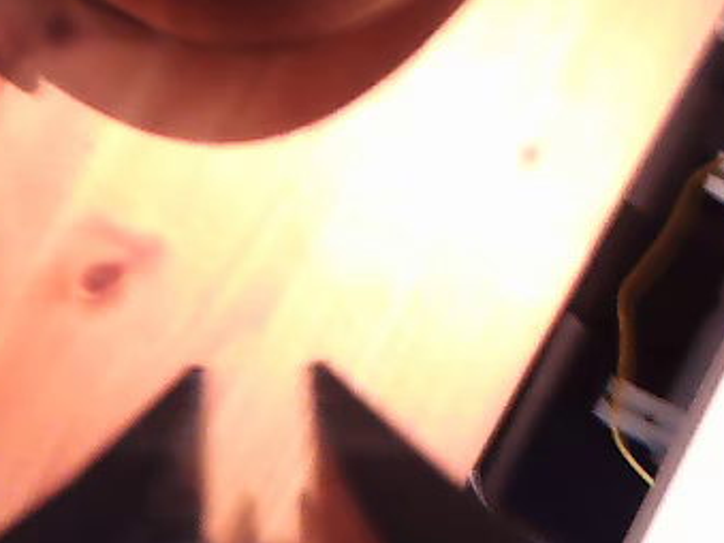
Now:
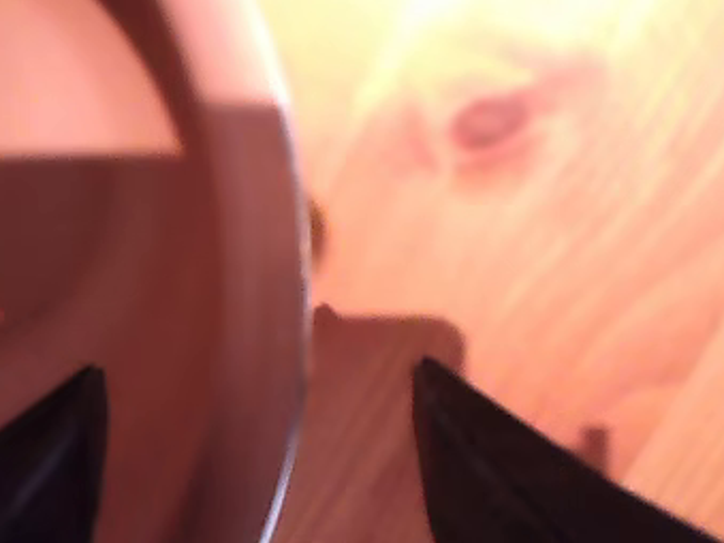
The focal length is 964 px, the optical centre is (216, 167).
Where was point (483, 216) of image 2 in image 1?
[96, 331]
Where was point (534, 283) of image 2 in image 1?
[122, 371]
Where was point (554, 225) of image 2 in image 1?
[133, 337]
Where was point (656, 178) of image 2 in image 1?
[188, 311]
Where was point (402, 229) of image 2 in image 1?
[51, 338]
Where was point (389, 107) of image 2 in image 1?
[49, 267]
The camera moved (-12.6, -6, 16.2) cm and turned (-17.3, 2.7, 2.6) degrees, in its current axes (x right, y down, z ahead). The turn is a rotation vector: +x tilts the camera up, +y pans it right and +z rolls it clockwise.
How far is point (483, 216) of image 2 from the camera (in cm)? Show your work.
Match in image 1: (96, 331)
Lens distortion: small
Without the rotation = (96, 331) rotated by (17.3, -2.7, -2.6) degrees = (51, 44)
Shift in x = 51 - 483 = -432 px
Pixels from centre = 51 - 216 = -165 px
Depth = (focal length * move right - pixels from centre * move ahead) / shift = (964 * (-12.6) - (-165) * 16.2) / (-432) = (-12146.4 - (-2673)) / (-432) = -9473.4 / (-432) = 21.9 cm
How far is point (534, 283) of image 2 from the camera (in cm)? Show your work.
Match in image 1: (122, 371)
Lens distortion: small
Without the rotation = (122, 371) rotated by (17.3, -2.7, -2.6) degrees = (80, 82)
Shift in x = 80 - 534 = -454 px
Pixels from centre = 80 - 216 = -136 px
Depth = (focal length * move right - pixels from centre * move ahead) / shift = (964 * (-12.6) - (-136) * 16.2) / (-454) = (-12146.4 - (-2203.2)) / (-454) = -9943.2 / (-454) = 21.9 cm
